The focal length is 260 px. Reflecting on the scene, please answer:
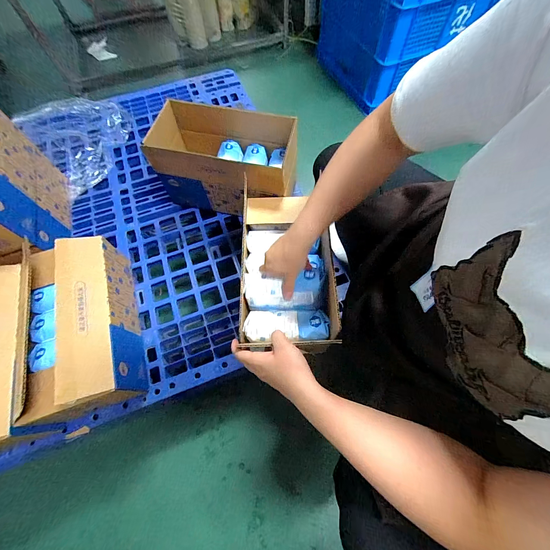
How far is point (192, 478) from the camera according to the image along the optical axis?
588 millimetres

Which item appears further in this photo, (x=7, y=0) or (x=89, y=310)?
(x=7, y=0)

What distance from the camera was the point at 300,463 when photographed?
0.60 metres

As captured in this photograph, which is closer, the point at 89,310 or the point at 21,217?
the point at 89,310

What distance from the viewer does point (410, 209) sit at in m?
0.47

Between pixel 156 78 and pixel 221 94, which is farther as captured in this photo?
pixel 156 78

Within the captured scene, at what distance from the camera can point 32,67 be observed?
3.378 ft

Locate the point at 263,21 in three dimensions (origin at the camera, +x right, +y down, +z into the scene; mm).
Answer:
(-60, -1284, 1303)

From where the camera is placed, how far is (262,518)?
555 mm

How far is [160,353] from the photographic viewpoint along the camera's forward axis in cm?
56.5

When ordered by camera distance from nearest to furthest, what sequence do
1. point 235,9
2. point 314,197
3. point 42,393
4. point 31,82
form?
point 314,197 < point 42,393 < point 31,82 < point 235,9

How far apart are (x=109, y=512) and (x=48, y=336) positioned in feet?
1.37

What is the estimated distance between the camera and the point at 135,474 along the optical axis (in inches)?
23.25

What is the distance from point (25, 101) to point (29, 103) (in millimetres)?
14

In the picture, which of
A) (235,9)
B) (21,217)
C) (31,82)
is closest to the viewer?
(21,217)

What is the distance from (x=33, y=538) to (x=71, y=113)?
1.17m

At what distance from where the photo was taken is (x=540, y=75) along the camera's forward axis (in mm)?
166

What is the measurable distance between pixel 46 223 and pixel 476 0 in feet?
4.79

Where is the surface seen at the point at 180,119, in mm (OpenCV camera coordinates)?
(-244, -401, 665)

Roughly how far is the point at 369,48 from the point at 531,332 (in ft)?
3.76

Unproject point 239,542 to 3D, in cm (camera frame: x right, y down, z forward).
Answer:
(-7.4, 56.1, 53.9)

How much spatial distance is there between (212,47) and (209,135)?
94.3cm

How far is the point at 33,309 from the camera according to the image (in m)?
0.50
